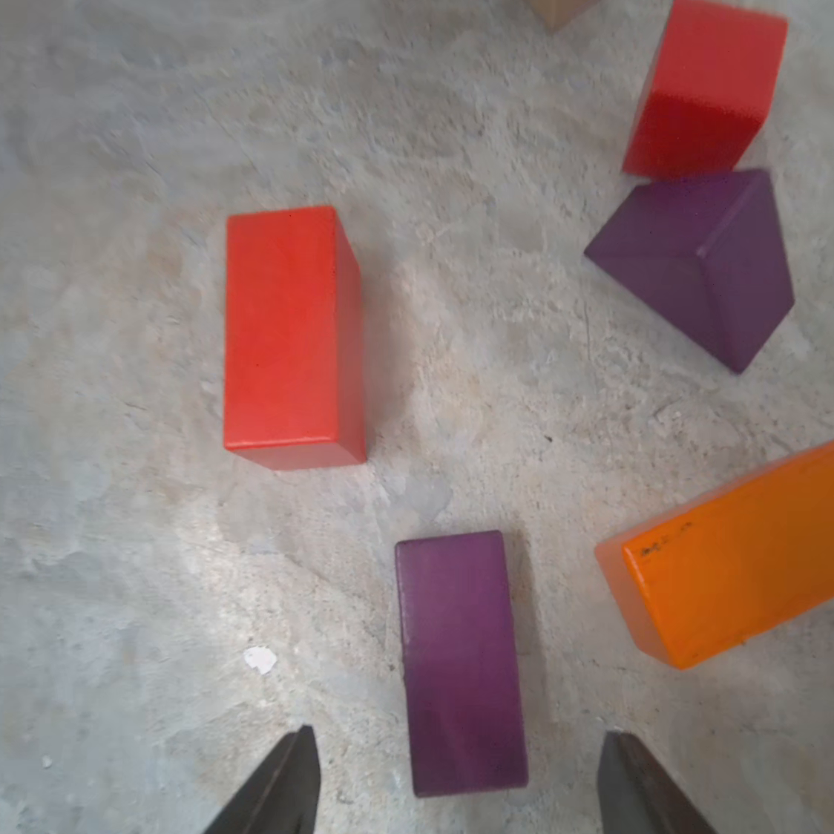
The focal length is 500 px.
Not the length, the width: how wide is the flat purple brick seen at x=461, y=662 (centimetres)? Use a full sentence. Side to side, the width of the flat purple brick seen at x=461, y=662 is about 2.9 centimetres.
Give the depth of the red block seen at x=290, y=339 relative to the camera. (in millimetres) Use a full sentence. Looking through the camera, the red block seen at x=290, y=339 is about 126 millimetres away.
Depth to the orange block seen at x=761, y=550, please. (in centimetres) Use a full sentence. The orange block seen at x=761, y=550 lies at roughly 11.2 centimetres from the camera.
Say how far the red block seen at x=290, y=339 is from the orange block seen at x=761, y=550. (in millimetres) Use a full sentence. The direct distance between the red block seen at x=290, y=339 and the orange block seen at x=761, y=550 works out to 121 millimetres.
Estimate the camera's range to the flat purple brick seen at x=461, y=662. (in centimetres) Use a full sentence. Looking through the camera, the flat purple brick seen at x=461, y=662 is about 12.6 centimetres away.
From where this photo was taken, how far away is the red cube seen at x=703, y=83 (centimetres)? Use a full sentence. The red cube seen at x=703, y=83 appears at a camera distance of 13.1 centimetres.
